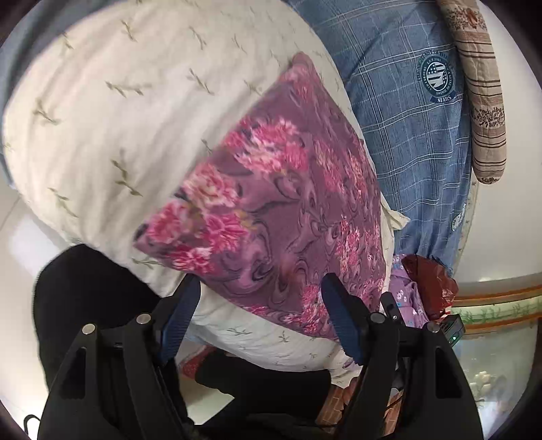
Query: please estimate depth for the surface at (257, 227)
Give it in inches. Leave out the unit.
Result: 4.7
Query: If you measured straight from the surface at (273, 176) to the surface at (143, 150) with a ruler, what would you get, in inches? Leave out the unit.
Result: 3.1
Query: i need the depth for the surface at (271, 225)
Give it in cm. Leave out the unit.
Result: 12.7
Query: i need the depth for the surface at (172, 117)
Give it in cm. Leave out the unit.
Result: 10.8
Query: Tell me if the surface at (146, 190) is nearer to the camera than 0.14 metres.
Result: Yes
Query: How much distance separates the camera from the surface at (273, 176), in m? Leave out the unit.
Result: 0.129
